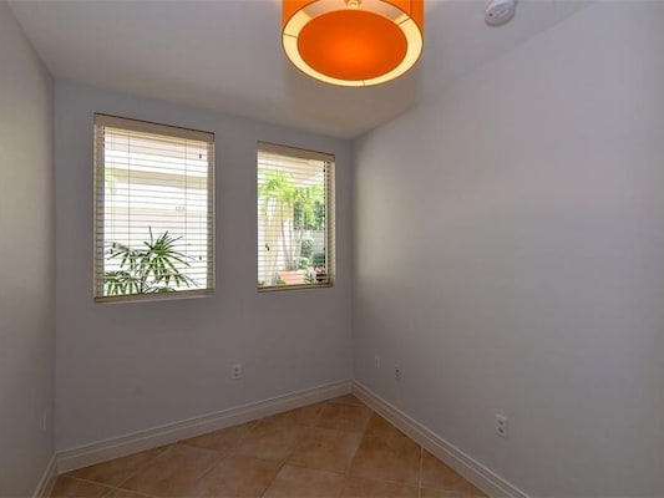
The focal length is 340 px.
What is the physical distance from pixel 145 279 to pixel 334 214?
5.42 feet

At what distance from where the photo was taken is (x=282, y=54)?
1.92 metres

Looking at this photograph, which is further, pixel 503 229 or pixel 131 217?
pixel 131 217

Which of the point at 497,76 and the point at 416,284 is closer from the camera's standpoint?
the point at 497,76

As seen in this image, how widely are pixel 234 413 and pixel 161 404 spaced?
55cm

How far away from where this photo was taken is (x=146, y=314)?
2485 millimetres

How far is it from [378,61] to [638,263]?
1317 mm

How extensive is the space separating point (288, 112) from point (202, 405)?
7.79ft

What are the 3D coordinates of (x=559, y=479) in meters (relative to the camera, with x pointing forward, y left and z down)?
(1.56, -1.12, 1.13)

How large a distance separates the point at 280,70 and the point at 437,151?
3.74 feet

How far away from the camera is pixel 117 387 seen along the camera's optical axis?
7.89ft

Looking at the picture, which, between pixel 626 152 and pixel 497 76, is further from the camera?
pixel 497 76

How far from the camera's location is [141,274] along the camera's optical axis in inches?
98.6

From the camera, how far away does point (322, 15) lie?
1072mm

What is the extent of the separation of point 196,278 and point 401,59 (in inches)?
85.2

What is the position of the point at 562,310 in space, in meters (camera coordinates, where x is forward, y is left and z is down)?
(1.55, -1.12, 0.30)

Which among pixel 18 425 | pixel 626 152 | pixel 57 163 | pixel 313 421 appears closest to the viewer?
pixel 626 152

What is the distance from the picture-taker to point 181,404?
260 cm

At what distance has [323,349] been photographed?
318 cm

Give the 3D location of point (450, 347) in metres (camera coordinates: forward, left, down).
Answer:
(2.20, -0.80, 0.66)

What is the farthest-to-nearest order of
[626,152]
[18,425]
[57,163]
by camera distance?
[57,163] > [18,425] > [626,152]

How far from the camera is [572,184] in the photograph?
1.51 meters

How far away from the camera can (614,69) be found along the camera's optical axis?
1.34 metres
